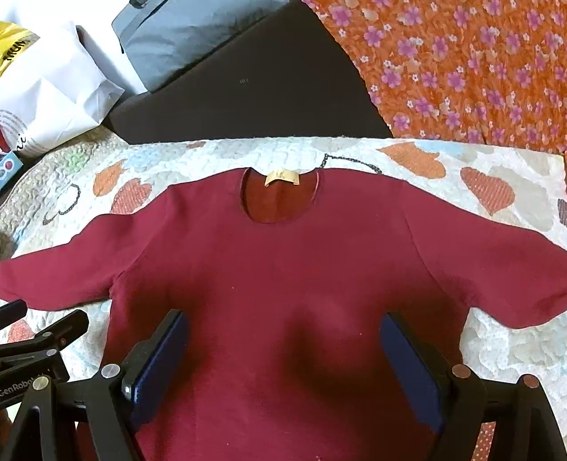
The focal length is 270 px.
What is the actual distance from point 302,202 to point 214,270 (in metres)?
0.128

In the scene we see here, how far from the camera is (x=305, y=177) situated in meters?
0.354

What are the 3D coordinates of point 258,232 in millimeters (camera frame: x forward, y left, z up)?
(303, 28, -2)

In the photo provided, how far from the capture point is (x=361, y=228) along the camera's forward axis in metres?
0.281

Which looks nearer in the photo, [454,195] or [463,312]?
[463,312]

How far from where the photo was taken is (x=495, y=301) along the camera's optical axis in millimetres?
192

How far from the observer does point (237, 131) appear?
50.1 cm

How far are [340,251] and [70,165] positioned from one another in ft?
2.187

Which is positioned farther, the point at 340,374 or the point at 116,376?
the point at 340,374

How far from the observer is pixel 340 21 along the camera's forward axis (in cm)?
32.2

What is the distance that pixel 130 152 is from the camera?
525 millimetres

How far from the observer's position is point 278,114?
1.516 feet

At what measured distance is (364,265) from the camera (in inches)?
9.90

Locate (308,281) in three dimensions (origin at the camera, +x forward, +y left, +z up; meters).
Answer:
(0.250, -0.023, -0.046)

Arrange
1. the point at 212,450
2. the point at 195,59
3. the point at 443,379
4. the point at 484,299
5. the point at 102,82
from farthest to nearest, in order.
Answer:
the point at 102,82 → the point at 195,59 → the point at 484,299 → the point at 212,450 → the point at 443,379

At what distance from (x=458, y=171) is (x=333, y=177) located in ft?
0.628

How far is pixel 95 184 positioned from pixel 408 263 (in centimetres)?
55.2

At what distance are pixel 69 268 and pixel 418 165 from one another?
0.522 meters

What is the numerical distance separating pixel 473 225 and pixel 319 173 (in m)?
0.201

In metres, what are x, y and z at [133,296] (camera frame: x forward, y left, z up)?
(0.267, 0.167, -0.071)

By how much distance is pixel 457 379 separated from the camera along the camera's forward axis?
0.205ft

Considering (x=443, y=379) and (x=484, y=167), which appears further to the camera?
(x=484, y=167)

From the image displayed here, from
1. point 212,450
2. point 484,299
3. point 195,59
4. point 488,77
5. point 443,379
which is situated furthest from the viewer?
point 195,59
